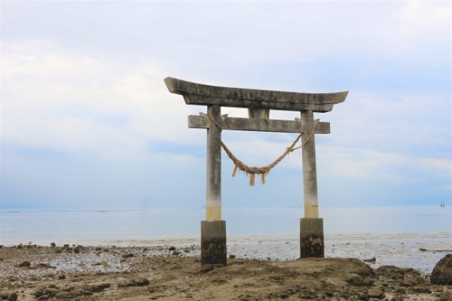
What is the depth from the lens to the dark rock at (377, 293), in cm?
875.0
